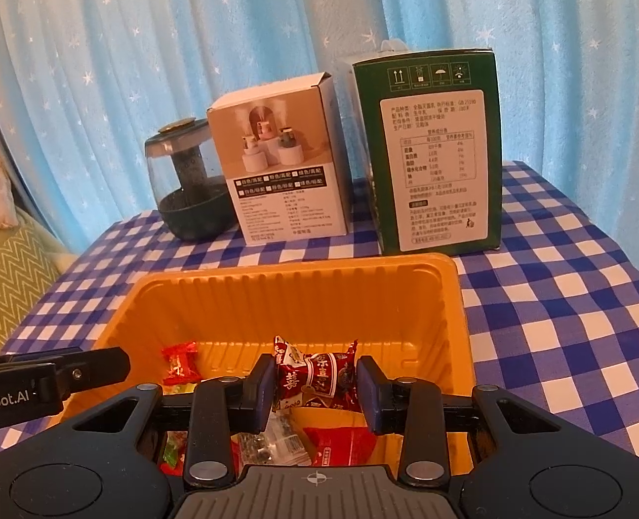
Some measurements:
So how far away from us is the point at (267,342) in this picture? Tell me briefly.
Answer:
The scene depth at the point at (267,342) is 30.7 cm.
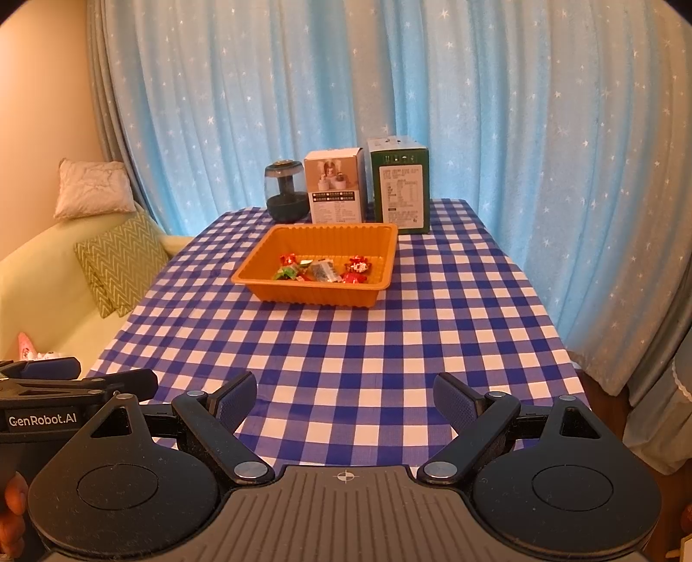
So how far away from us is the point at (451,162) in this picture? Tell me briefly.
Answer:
The scene depth at the point at (451,162) is 87.6 cm.
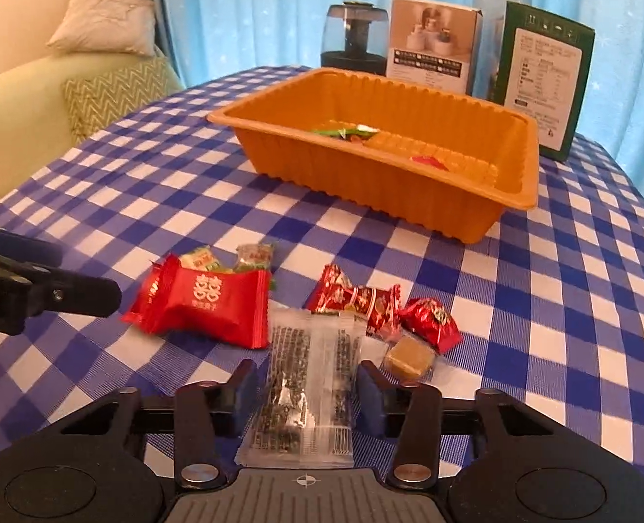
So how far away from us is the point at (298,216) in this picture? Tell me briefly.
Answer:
The scene depth at the point at (298,216) is 28.3 cm.
